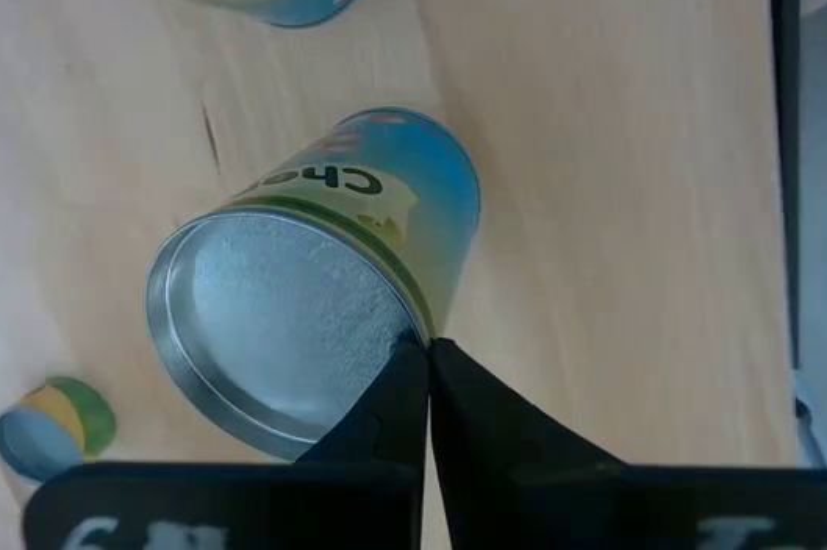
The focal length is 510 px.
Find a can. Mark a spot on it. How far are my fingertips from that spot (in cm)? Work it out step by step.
Where the fingertips would meet: pixel (422, 362), depth: about 11.0 cm
Can: pixel (55, 430), depth: about 31.0 cm
Ahead = object depth - fingertip depth = 31.0 - 11.0 = 20.0 cm
Right of the fingertips: about -20.8 cm
Down from the fingertips: about 7.8 cm
Straight-line distance = sqrt(ahead^2 + right^2 + down^2) = sqrt(20.0^2 + (-20.8)^2 + 7.8^2) = 29.9 cm
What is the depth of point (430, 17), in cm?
18.5
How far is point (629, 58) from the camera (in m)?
0.18
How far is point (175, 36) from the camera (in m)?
0.24
